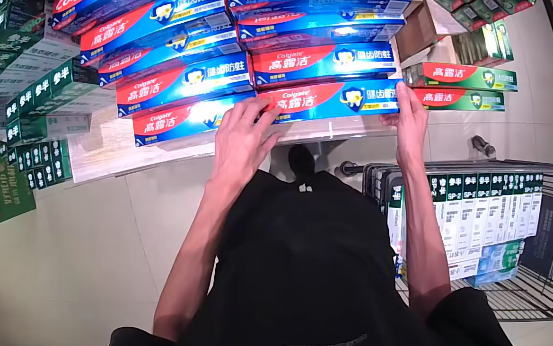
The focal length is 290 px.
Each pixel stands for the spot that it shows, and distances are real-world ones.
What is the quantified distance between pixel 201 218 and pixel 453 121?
1441 mm

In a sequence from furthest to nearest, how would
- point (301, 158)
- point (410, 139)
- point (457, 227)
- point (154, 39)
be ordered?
point (301, 158) > point (457, 227) > point (410, 139) > point (154, 39)

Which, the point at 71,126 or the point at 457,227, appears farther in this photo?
the point at 457,227

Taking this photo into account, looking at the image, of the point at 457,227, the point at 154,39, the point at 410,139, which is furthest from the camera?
the point at 457,227

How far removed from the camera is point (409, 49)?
52.3cm

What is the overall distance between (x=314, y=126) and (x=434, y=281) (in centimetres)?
35.5

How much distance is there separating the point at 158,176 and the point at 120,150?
3.072ft

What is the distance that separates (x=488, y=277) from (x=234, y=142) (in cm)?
92.2

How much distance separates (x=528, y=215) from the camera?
2.223 ft

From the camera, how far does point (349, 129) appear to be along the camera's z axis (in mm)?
558

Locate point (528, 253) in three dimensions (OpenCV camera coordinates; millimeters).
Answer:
(900, 241, 716)

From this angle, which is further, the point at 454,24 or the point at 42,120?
the point at 42,120

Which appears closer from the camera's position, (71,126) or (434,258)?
(434,258)

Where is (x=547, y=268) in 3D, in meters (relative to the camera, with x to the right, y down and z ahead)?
(0.928, 0.277, 0.625)

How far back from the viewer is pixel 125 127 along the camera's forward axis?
0.595m

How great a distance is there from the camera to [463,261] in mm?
720

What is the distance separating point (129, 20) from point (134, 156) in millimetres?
333

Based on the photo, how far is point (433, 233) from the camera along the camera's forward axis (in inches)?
15.14

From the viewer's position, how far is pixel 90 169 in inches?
24.40

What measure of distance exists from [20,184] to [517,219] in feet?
9.214

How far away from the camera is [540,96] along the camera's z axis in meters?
1.235

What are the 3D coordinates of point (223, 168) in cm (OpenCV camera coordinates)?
(-7.7, -0.8, 42.4)

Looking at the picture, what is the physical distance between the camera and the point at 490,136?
1339mm
